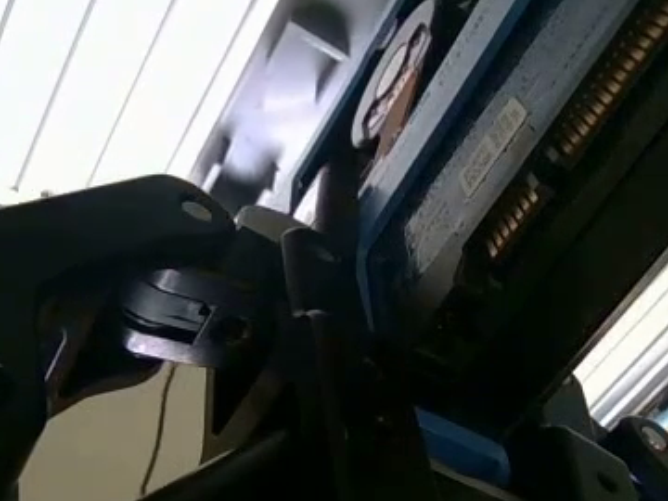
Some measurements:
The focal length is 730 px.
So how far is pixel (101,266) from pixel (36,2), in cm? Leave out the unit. 40.5
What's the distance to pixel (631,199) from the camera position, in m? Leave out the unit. 0.091
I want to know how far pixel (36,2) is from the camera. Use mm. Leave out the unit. 438
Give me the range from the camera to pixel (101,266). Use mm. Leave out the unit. 88
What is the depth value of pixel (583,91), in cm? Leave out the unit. 9.4
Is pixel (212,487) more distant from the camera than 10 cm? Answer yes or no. No.
